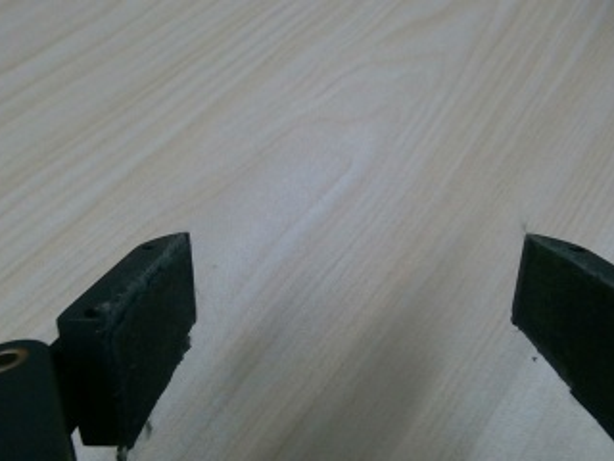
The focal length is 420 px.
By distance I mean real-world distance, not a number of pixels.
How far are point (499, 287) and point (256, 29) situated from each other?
14.6cm

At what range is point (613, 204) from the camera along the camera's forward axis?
0.147 meters

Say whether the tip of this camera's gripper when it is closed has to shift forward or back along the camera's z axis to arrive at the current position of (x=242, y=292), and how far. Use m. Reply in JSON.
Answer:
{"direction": "forward", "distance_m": 0.021}

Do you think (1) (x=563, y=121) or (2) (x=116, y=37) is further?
(2) (x=116, y=37)

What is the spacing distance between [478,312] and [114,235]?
12.3 cm

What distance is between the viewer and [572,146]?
0.516 ft

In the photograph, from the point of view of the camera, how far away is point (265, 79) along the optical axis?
0.171m

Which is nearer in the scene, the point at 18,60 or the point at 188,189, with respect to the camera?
the point at 188,189

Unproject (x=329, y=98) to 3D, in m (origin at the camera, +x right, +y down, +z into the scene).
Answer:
(0.009, -0.053, 0.167)

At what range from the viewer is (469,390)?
4.77 inches

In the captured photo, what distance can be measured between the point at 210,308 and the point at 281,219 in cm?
3.8

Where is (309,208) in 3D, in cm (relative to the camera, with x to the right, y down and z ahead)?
(0.1, -0.8, 14.7)

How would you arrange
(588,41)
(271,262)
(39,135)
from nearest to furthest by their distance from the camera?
(271,262) < (39,135) < (588,41)

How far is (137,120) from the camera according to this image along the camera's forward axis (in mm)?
163

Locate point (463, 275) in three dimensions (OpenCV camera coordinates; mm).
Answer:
(52, 15, 136)

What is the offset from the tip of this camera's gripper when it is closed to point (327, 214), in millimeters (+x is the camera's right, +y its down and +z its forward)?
(-6, -13, 32)

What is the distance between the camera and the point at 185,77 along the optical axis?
172mm

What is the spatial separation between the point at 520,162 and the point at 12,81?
8.09 inches

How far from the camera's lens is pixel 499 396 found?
0.120m

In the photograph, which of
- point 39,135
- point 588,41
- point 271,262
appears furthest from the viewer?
point 588,41

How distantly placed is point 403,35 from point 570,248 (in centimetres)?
13.4

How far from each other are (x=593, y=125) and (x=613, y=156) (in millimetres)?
15

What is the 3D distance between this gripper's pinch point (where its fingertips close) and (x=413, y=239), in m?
0.037

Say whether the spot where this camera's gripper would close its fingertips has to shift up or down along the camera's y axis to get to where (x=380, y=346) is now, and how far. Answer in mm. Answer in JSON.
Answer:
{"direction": "down", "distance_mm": 28}

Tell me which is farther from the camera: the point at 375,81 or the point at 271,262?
the point at 375,81

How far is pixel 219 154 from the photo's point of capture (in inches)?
6.14

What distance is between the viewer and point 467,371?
12.3cm
